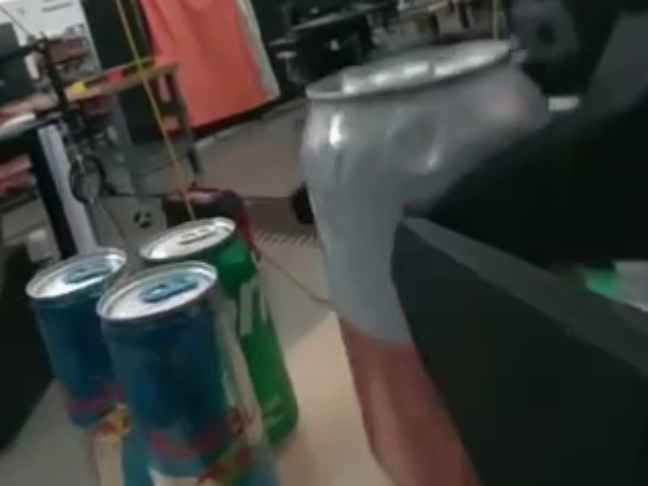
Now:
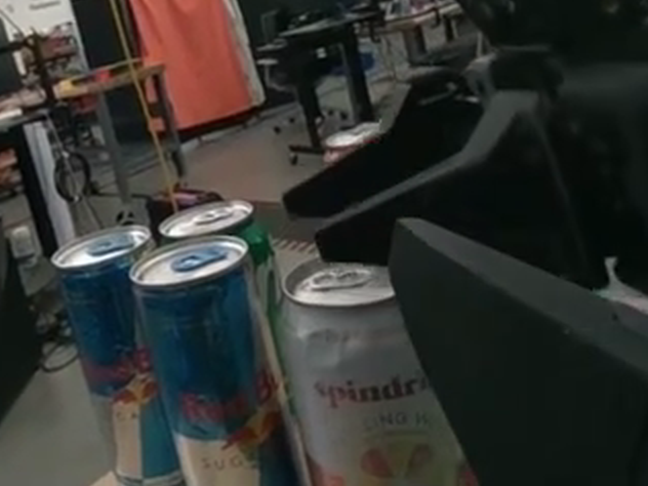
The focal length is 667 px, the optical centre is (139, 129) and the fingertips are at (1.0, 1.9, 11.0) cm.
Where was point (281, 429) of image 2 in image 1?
[257, 464]
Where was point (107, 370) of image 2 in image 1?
[85, 401]
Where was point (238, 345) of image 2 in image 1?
[207, 381]
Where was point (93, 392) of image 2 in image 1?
[73, 423]
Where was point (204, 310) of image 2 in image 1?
[171, 344]
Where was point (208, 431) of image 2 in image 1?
[180, 468]
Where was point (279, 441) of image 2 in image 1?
[256, 477]
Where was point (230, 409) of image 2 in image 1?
[202, 444]
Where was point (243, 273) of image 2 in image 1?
[211, 304]
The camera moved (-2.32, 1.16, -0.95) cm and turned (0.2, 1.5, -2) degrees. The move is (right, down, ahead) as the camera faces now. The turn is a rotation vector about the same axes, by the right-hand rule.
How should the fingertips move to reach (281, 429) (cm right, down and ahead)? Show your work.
In image 1: (257, 464)
Lens distortion: small
Without the rotation = (257, 464) rotated by (-0.2, -1.5, 2) degrees = (228, 469)
Disparity in x = 228 - 281 = -53 px
Pixels from centre = 228 - 139 = 89 px
Depth = (focal length * move right - pixels from centre * move ahead) / disparity = (667 * (-2.32) - 89 * (-0.95)) / (-53) = (-1547.44 - (-84.55)) / (-53) = -1462.89 / (-53) = 27.6 cm
Right of the camera: about 6.0 cm
Down from the camera: about 12.6 cm
From the fingertips = (right, down, depth) - fingertips = (6.0, 12.6, 27.6) - (1.0, 1.9, 11.0) = (5.0, 10.7, 16.6) cm
Between the fingers? no
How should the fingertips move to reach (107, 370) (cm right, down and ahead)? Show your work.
In image 1: (85, 401)
Lens distortion: small
Without the rotation = (85, 401) rotated by (-0.2, -1.5, 2) degrees = (58, 402)
Disparity in x = 58 - 107 = -49 px
Pixels from centre = 58 - 139 = -81 px
Depth = (focal length * move right - pixels from centre * move ahead) / disparity = (667 * (-2.32) - (-81) * (-0.95)) / (-49) = (-1547.44 - 76.95) / (-49) = -1624.39 / (-49) = 33.2 cm
Right of the camera = (x - centre x) * depth / focal length = (107 - 139) * 33.2 / 667 = -1.6 cm
Down from the camera = (y - centre y) * depth / focal length = (370 - 129) * 33.2 / 667 = 12.0 cm
From the fingertips = (right, down, depth) - fingertips = (-1.6, 12.0, 33.2) - (1.0, 1.9, 11.0) = (-2.6, 10.1, 22.2) cm
Between the fingers? no
